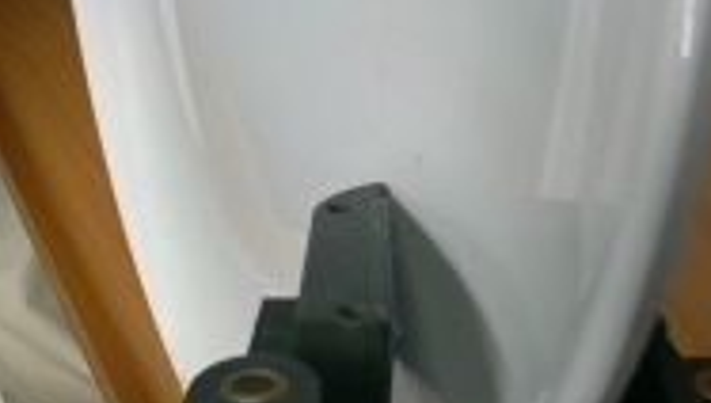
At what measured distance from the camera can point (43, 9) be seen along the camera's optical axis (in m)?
0.275

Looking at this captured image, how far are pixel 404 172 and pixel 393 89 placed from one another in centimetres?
1.2

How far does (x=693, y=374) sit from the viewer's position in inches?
2.85

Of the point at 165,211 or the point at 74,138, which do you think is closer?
the point at 165,211

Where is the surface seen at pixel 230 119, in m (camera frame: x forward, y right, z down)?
(0.178, -0.027, -0.017)

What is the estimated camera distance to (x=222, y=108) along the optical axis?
0.179 m

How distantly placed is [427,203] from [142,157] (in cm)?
11.8

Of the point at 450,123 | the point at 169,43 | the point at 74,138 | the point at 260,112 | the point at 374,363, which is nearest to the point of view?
the point at 374,363

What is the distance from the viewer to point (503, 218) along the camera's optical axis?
8.9cm

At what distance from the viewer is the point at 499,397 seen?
0.086 meters

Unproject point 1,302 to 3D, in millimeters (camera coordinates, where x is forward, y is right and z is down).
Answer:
(296, -125, 36)

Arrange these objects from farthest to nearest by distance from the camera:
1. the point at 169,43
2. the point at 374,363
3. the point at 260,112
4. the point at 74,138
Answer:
the point at 74,138 → the point at 169,43 → the point at 260,112 → the point at 374,363

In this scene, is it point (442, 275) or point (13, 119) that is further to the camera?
point (13, 119)

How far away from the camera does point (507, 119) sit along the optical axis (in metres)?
0.088

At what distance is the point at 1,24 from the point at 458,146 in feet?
0.772

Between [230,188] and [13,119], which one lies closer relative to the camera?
[230,188]

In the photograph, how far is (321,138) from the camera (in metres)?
0.141

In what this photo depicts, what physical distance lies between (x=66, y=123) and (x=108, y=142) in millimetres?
47

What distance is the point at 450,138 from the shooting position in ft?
0.318

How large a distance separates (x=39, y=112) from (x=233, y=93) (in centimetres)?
11.0

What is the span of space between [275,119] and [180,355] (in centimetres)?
6.7

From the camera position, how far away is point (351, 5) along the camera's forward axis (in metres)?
0.124

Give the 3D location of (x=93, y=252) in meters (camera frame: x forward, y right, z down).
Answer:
(0.225, -0.071, 0.014)
